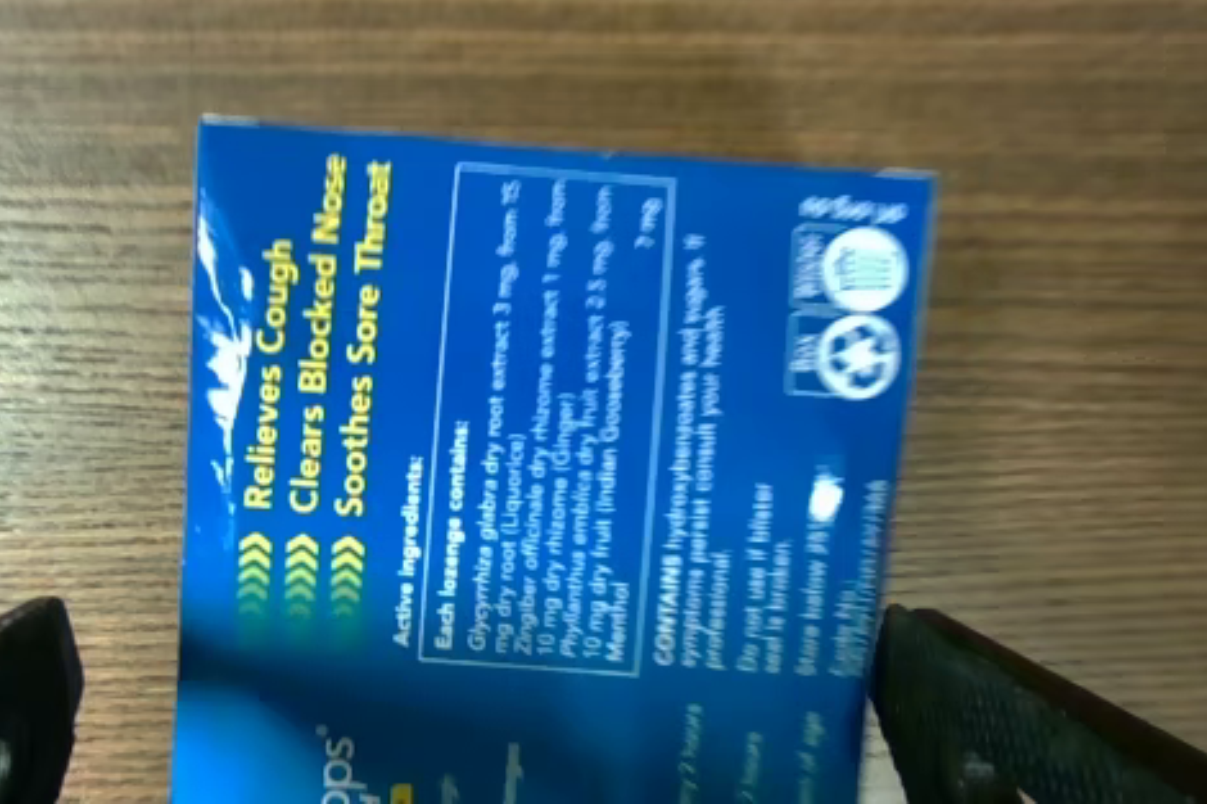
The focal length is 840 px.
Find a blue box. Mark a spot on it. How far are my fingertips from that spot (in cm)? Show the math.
Where the fingertips would meet: at (496, 644), depth ≈ 9.5 cm
Blue box: at (553, 355), depth ≈ 9.1 cm
Forward = object depth − fingertip depth = 9.1 − 9.5 = -0.4 cm
Right of the fingertips ≈ 0.6 cm
Down from the fingertips ≈ -3.3 cm
Distance = √(forward² + right² + down²) = √((-0.4)² + 0.6² + (-3.3)²) = 3.4 cm
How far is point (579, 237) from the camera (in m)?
0.09
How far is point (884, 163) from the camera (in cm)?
12.2
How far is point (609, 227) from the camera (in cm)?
9.1
